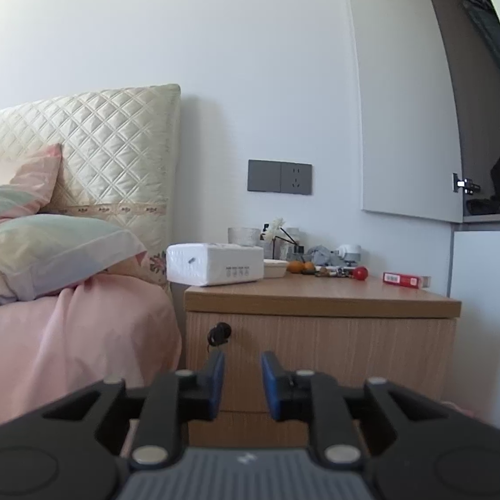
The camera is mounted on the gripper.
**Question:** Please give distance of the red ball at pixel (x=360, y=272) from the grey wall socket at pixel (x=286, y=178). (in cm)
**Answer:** ~34.3 centimeters

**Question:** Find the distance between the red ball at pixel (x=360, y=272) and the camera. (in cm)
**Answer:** ~64.0 centimeters

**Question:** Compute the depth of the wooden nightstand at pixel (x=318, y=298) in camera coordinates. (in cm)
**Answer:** ~40.6 centimeters

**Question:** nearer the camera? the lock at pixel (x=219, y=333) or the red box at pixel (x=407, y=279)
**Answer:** The lock

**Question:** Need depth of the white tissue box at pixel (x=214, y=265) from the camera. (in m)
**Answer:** ~0.446 meters

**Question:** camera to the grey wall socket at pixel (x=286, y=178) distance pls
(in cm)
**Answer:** ~82.9 centimeters

